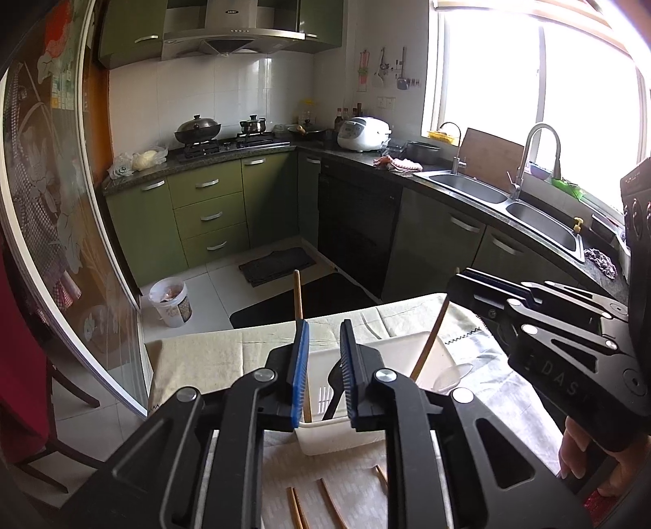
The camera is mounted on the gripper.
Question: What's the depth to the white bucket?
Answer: 1.155 m.

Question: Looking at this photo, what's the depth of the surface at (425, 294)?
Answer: 1.097 m.

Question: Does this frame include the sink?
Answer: Yes.

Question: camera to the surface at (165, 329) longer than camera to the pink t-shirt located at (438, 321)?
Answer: No pink t-shirt in this image.

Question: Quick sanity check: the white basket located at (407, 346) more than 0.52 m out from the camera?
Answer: No.

